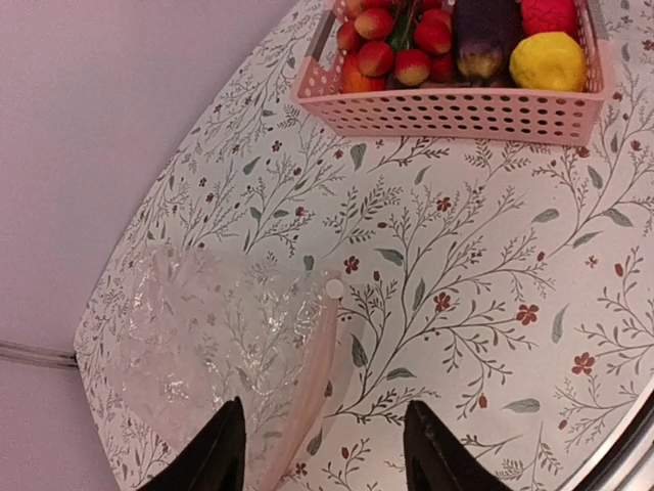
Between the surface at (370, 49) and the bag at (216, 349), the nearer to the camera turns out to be the surface at (370, 49).
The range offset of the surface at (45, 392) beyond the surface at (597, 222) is two hundred ninety-eight millimetres.
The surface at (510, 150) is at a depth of two hundred eighty-three millimetres.
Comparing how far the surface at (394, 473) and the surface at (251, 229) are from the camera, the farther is the surface at (251, 229).
